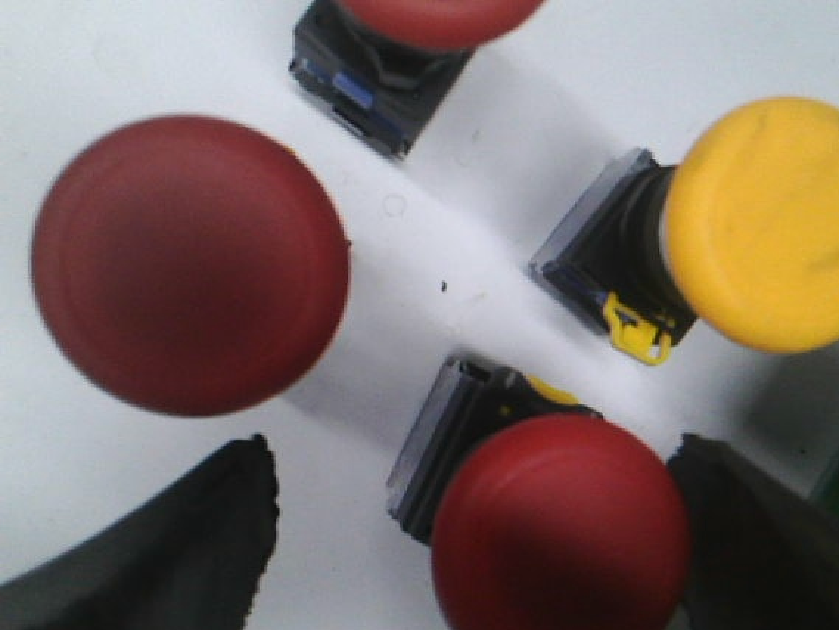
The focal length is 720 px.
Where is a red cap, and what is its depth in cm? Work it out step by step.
Position in the image: (192, 266)
Edge pixels: (190, 117), (190, 413)
Span in pixels = 413 - 117 = 296 px
True span ≈ 3.8 cm
Distance from the camera = focal length · true span / span in pixels = 720 · 3.8 / 296 = 9.2 cm
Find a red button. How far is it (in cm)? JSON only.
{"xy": [447, 25], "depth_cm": 9.7}
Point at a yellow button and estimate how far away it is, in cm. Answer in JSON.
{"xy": [785, 207], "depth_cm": 10.7}
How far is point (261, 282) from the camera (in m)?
0.093
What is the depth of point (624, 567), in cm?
10.3
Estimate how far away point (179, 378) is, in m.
0.091
